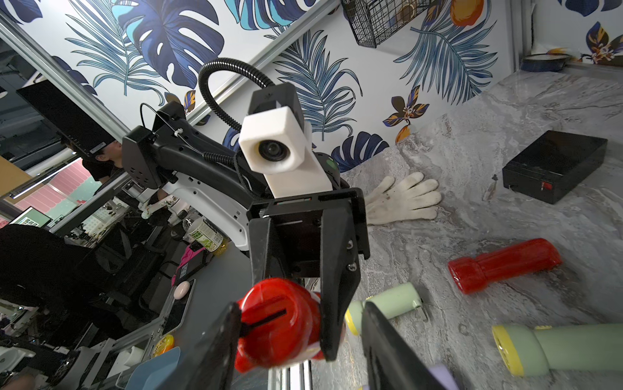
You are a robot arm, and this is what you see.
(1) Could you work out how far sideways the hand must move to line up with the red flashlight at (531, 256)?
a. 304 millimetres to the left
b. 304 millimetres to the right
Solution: b
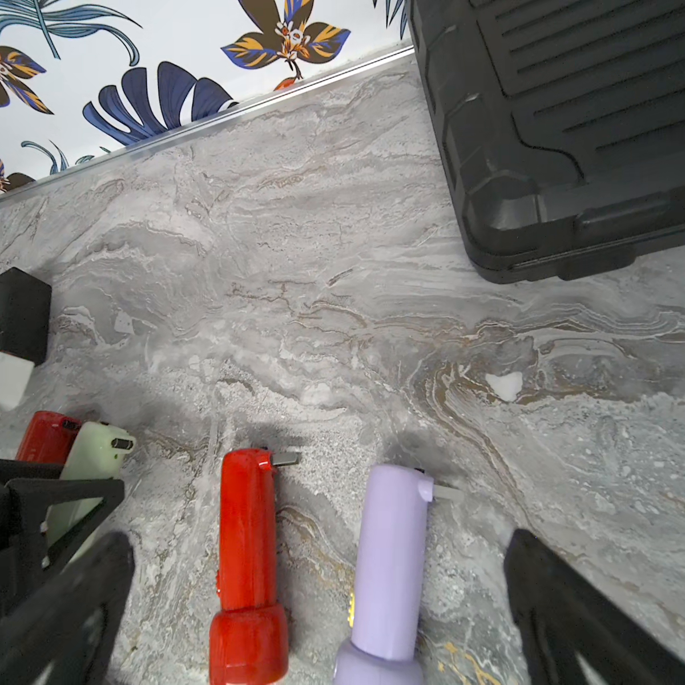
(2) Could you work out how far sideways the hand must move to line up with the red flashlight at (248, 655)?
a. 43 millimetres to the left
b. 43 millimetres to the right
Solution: a
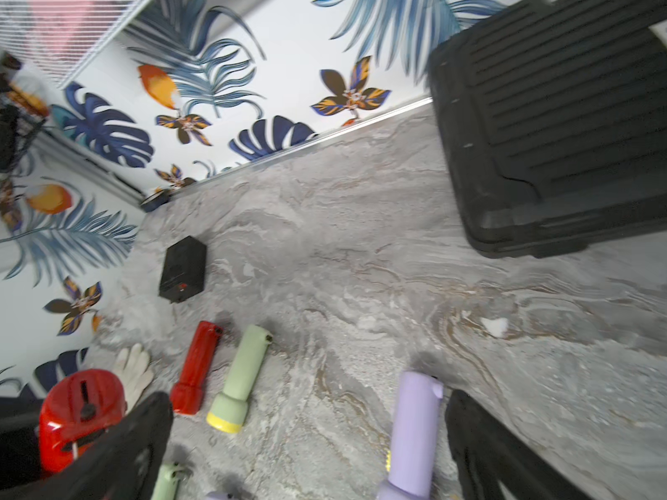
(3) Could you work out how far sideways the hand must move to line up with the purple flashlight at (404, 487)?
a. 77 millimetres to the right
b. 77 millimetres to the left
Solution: a
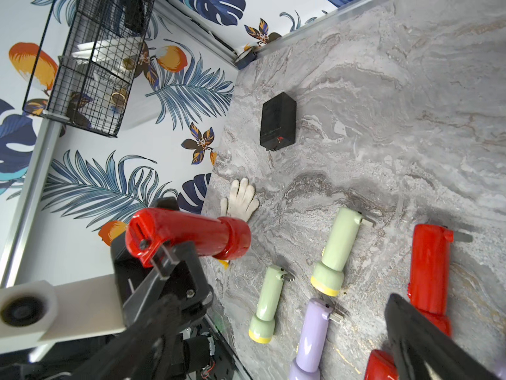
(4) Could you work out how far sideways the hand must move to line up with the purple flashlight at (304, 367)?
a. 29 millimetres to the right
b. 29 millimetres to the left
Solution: a
